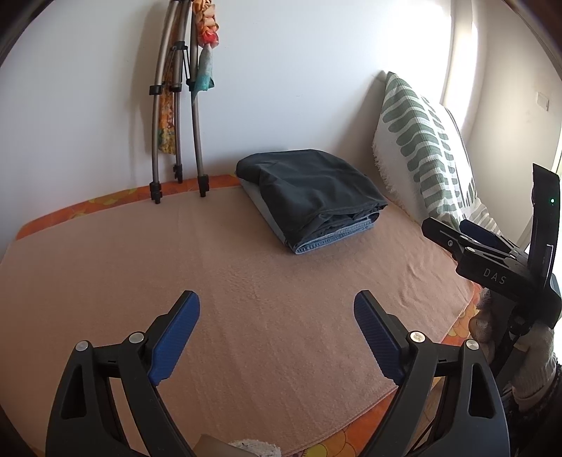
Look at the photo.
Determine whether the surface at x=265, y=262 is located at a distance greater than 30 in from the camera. No
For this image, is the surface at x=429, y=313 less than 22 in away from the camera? Yes
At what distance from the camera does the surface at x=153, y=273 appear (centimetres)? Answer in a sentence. The camera is separated from the surface at x=153, y=273 by 28.3 cm.
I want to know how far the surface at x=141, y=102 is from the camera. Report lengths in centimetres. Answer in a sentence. The camera is separated from the surface at x=141, y=102 by 33.5 cm.
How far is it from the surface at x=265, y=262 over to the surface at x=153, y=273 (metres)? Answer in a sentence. Going straight from the surface at x=265, y=262 to the surface at x=153, y=273 covers 0.174 m.
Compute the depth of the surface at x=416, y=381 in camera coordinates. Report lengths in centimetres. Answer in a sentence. The surface at x=416, y=381 lies at roughly 4.5 cm from the camera.
